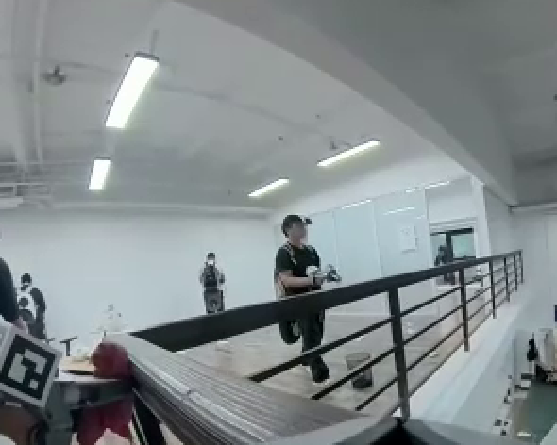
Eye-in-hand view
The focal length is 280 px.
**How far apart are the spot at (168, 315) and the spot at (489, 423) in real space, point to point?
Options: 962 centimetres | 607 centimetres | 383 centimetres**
607 centimetres

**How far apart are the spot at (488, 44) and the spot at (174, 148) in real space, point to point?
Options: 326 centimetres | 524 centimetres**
524 centimetres

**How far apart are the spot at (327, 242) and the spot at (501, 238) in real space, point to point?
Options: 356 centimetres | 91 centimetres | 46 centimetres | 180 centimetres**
356 centimetres

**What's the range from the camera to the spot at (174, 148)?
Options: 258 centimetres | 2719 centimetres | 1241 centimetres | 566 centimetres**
566 centimetres

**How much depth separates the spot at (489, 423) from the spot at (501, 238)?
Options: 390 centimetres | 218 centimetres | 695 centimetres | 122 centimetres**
218 centimetres

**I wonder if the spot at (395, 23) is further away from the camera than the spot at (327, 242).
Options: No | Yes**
No

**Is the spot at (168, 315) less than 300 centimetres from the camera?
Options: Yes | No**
No

